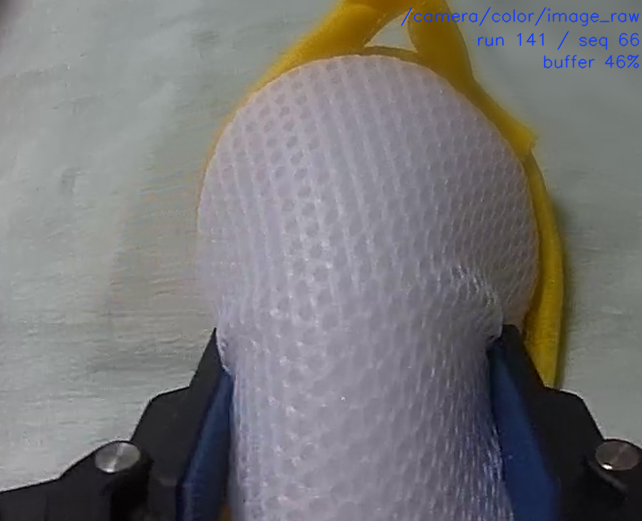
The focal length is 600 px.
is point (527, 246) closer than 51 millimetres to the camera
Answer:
no
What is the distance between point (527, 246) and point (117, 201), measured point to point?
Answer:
98 millimetres
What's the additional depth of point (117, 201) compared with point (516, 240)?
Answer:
36 millimetres
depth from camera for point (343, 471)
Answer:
84 millimetres
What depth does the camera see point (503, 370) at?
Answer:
95 millimetres
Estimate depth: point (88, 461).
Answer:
80 millimetres
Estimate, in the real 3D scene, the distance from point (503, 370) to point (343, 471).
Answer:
32 millimetres
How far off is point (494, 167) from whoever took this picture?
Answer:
106 millimetres
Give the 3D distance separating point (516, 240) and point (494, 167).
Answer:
15 millimetres
